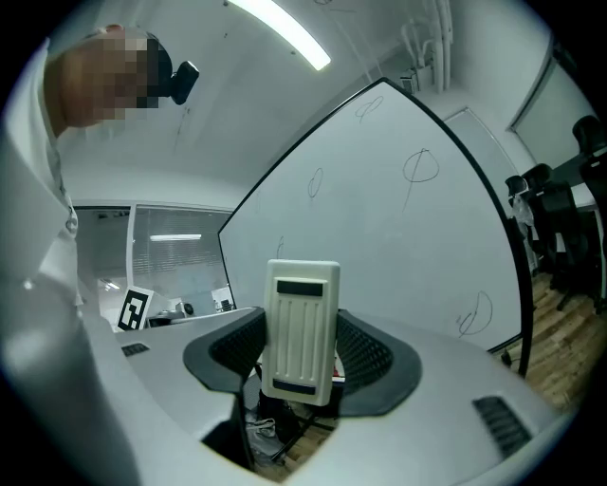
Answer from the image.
How far away does pixel column 301, row 145 sit from the point where this was shot? Reply in plain English. Pixel column 301, row 145 has a depth from the camera of 0.50 m.
Estimate the distance between the camera and pixel column 199, row 271. Reply in plain English. Pixel column 199, row 271 lies at roughly 1.31 m from the camera.
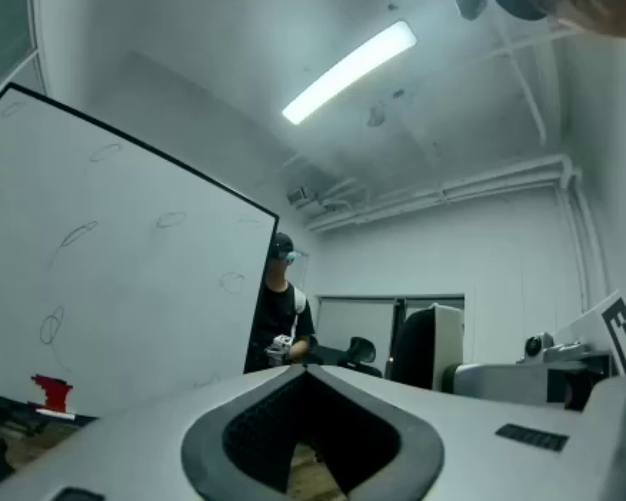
How far away does pixel column 479, row 220 sit from the point where this was shot? Reply in plain English. Pixel column 479, row 220 has a depth from the camera of 2.06 m.
Estimate the distance between the camera and pixel column 380, row 237. Reply in plain English. Pixel column 380, row 237 lies at roughly 2.91 m from the camera.
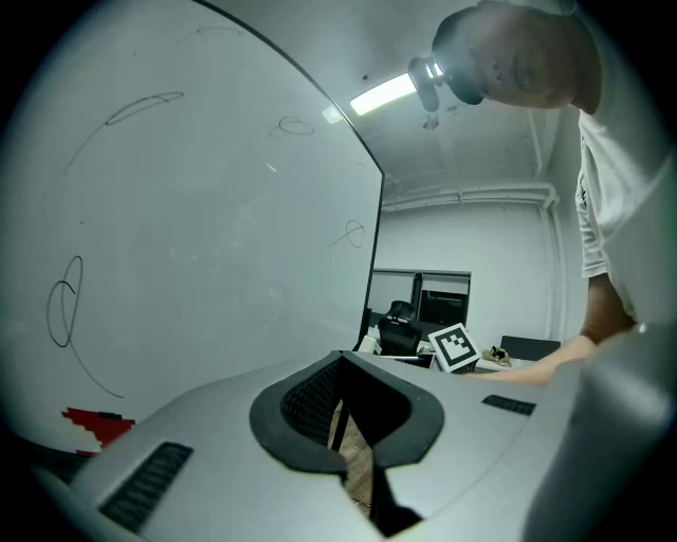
How far away does pixel column 412, row 269 sit from the point where this was shot? Reply in plain English. Pixel column 412, row 269 has a depth from the camera of 2.44 m.
Estimate the distance between the camera and pixel column 380, row 292. Reply in plain English. Pixel column 380, row 292 lies at roughly 2.76 m from the camera.
